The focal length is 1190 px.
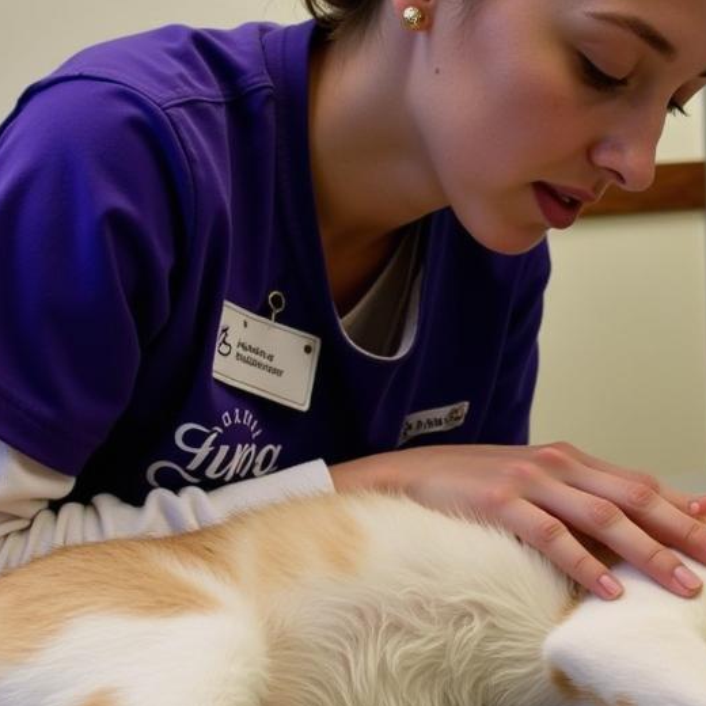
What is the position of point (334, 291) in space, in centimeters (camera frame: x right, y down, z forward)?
(-2, -6, 124)

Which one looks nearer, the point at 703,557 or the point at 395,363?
the point at 703,557

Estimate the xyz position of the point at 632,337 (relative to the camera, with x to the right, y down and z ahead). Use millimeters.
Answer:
(861, -49, 3622)

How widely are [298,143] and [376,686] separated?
51cm

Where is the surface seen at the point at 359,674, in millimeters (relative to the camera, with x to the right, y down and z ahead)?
(5, 246, 911)

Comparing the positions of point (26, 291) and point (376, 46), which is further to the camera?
point (376, 46)

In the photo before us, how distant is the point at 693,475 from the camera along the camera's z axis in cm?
146

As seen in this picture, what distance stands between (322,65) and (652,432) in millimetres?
2707

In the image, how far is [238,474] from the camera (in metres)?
1.10

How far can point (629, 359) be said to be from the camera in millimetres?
3628

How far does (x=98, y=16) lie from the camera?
2.98 metres

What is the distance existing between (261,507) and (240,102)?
1.22 ft

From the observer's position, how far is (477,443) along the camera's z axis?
1.28 m

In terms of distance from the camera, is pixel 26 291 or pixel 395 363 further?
pixel 395 363

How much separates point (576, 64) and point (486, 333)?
422 mm

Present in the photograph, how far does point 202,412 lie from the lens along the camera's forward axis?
41.7 inches

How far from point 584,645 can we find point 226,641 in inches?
10.0

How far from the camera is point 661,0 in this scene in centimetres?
91

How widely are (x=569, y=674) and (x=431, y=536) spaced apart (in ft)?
0.59

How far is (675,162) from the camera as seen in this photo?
3.59 m

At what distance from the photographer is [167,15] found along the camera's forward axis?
9.96 feet
